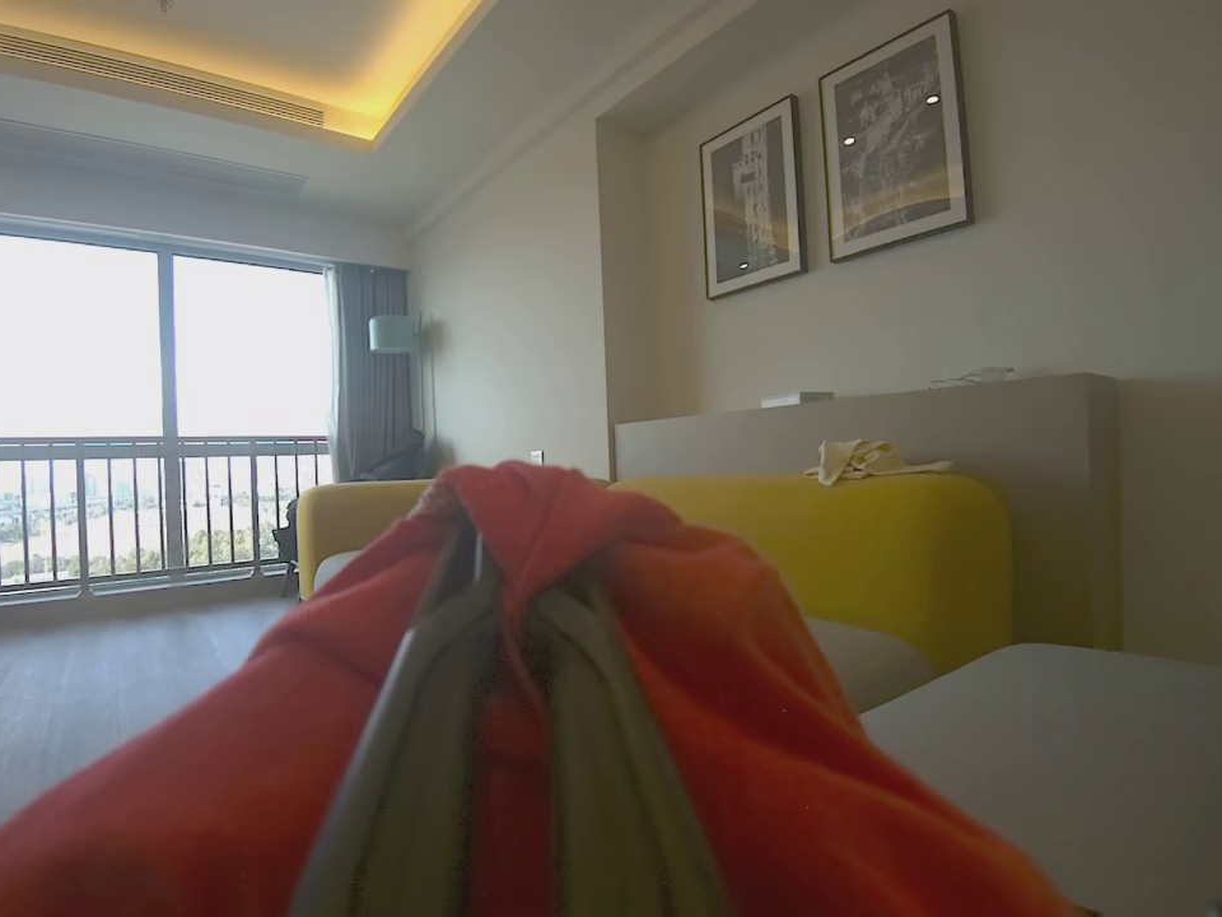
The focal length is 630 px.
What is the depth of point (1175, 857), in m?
0.483
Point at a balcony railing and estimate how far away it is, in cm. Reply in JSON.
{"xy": [78, 513], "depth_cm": 314.2}
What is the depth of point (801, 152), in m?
2.069
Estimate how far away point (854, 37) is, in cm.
190.7
